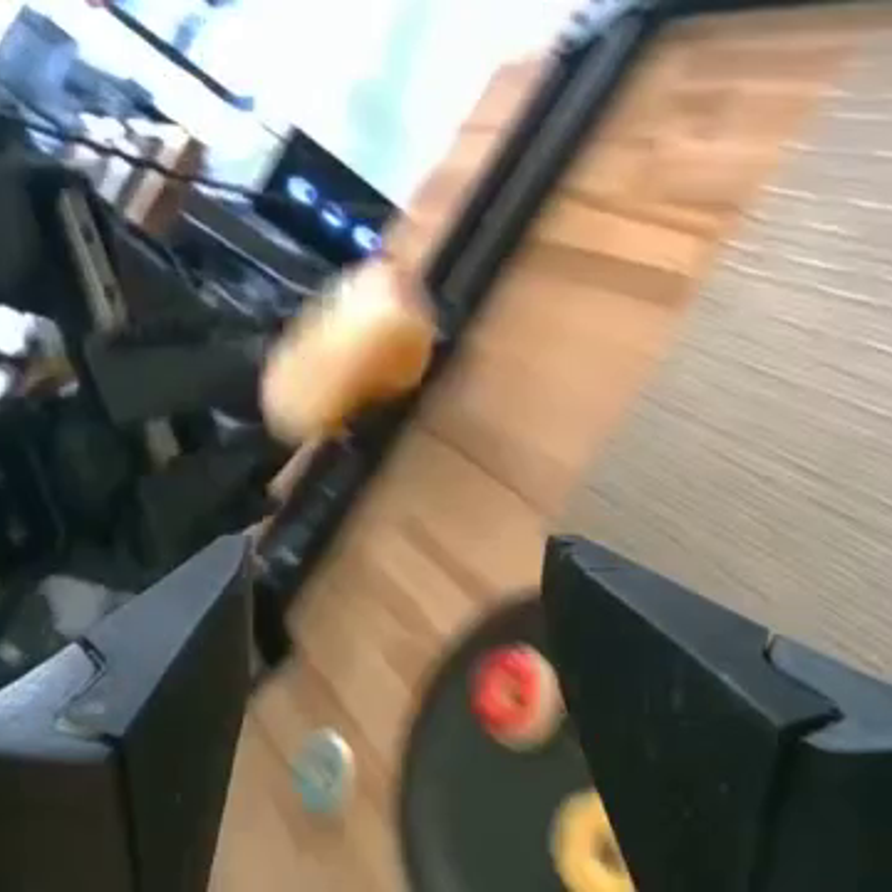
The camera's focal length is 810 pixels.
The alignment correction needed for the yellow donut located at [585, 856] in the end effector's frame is 10.1 centimeters to the right and 24.4 centimeters down.
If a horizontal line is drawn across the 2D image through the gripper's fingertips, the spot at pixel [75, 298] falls above it.
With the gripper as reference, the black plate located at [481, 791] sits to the right.
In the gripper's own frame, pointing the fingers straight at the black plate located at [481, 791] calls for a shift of 6.7 centimeters to the right and 26.9 centimeters down.
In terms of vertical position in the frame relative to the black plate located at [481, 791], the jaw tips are further up.
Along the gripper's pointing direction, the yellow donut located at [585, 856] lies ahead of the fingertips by 17.6 centimeters.
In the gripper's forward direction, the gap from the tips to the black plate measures 24.1 centimeters.
